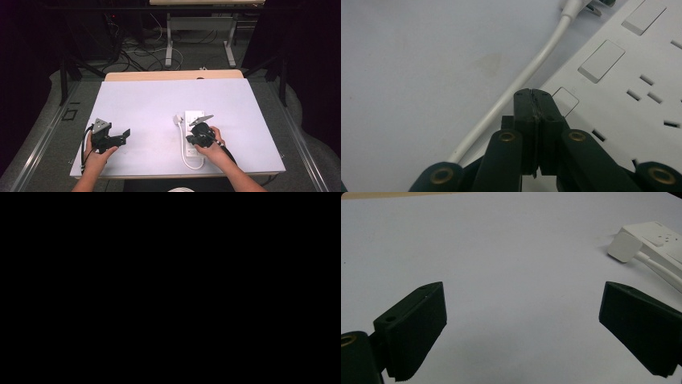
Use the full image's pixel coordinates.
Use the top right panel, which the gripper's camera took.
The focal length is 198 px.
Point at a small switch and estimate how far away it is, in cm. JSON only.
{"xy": [566, 101], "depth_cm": 11.6}
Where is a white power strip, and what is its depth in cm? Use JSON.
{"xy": [639, 88], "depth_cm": 11.3}
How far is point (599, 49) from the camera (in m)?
0.125
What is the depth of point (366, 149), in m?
0.148
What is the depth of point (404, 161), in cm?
14.1
